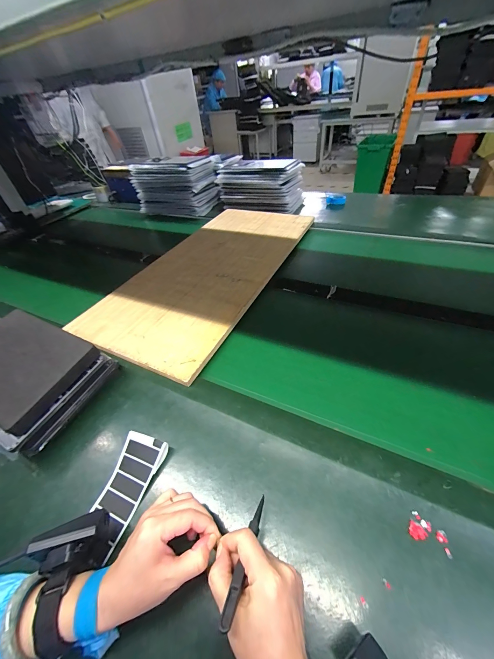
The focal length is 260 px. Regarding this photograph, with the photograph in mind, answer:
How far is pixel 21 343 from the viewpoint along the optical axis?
445 mm

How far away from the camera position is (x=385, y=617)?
0.793ft

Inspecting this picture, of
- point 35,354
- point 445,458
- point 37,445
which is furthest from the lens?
point 35,354

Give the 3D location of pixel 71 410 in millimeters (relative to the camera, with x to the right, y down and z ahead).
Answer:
(-275, 127, 406)

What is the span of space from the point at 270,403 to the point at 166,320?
0.29m

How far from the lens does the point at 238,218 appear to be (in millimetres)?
903

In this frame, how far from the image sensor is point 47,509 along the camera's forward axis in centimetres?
34.1

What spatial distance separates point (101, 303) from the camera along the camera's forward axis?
620 millimetres

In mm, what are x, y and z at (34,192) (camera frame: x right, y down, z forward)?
(-966, -622, 1171)

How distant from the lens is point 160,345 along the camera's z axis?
19.54 inches

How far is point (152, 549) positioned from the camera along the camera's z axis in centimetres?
23.6

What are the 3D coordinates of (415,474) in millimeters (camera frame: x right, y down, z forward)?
(205, 177, 314)

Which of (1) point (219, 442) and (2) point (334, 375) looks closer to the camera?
(1) point (219, 442)

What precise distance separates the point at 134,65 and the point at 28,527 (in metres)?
1.08

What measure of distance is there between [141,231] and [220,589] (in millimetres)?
1068

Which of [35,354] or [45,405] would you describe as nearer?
[45,405]

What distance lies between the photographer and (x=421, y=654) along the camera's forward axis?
22.5 cm

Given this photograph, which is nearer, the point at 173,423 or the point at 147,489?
the point at 147,489

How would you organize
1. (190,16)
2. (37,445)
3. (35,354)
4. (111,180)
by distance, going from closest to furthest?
1. (37,445)
2. (35,354)
3. (190,16)
4. (111,180)

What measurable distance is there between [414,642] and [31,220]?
147.1cm

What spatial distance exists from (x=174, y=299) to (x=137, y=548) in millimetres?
455

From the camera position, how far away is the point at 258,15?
1.698ft

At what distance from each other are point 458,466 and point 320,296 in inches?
14.63
